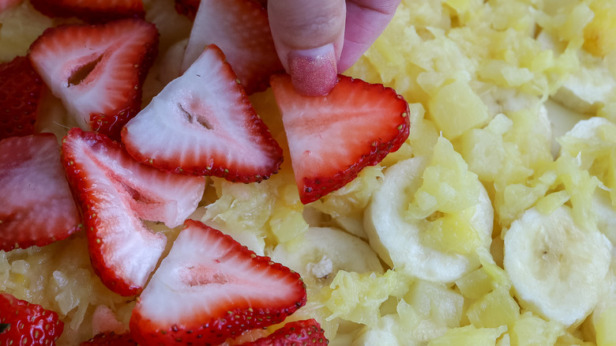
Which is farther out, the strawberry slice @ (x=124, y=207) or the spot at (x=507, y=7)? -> spot at (x=507, y=7)
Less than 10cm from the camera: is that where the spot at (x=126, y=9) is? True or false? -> False.
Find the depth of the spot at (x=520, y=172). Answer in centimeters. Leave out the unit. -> 22.2
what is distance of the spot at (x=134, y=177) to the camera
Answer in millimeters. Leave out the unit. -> 199
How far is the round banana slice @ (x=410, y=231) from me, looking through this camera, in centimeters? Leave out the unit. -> 21.1
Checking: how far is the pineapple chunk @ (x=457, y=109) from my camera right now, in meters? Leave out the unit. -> 0.222
